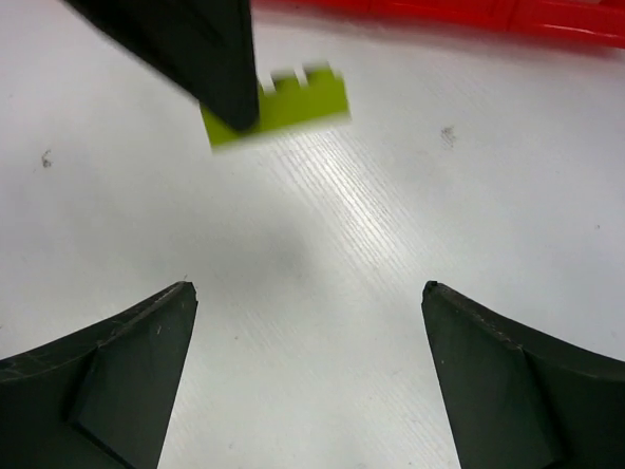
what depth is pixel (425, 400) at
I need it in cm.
30.6 centimetres.
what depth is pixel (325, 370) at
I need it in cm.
31.3 centimetres.
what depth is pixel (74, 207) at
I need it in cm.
35.2 centimetres.
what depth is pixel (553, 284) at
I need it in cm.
32.6 centimetres.
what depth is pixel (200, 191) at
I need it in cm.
35.3 centimetres.
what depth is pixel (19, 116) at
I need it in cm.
37.6 centimetres.
